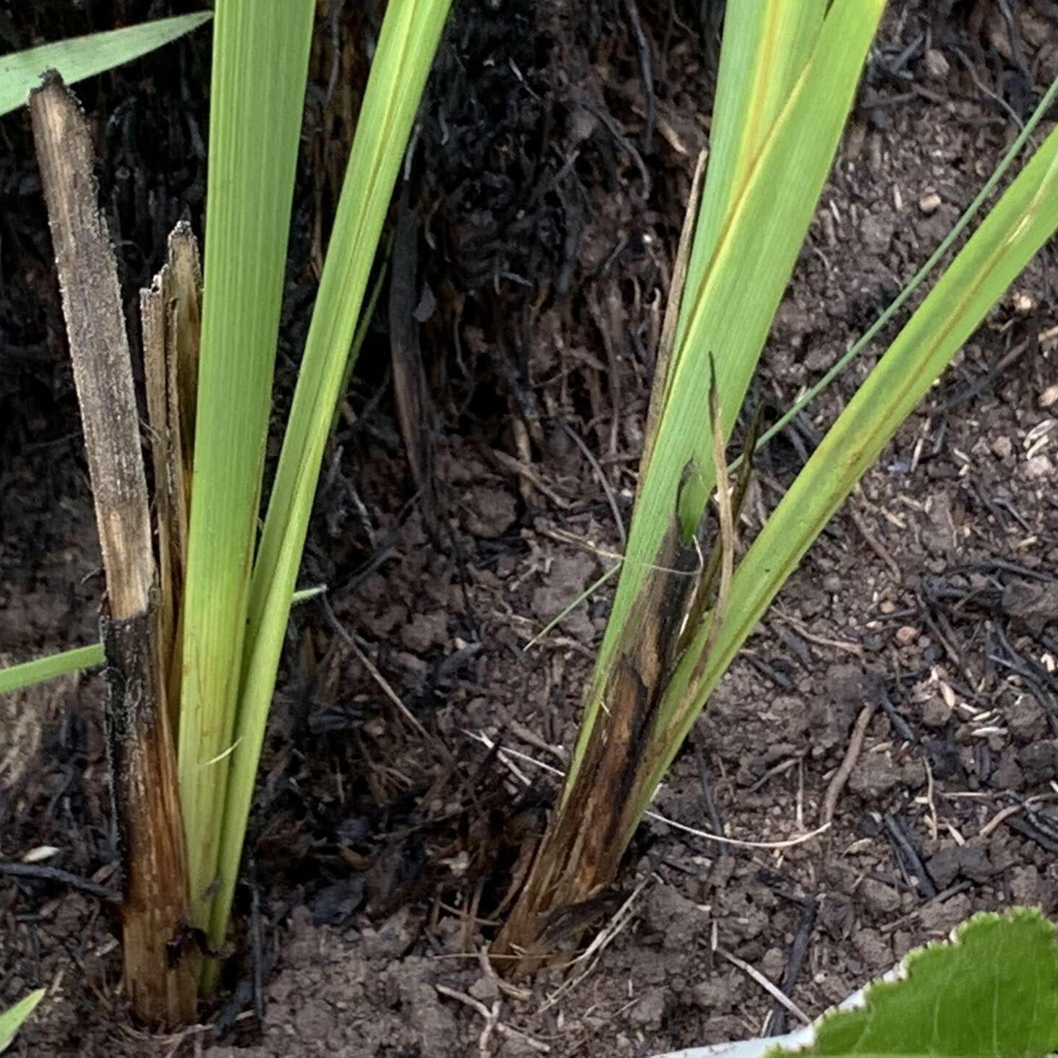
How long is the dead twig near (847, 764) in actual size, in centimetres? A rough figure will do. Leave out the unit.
3
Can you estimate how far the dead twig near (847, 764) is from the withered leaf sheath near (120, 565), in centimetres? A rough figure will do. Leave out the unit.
19
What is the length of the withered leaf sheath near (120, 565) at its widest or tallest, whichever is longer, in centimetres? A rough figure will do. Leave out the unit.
17
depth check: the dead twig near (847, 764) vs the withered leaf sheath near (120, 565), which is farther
dead twig
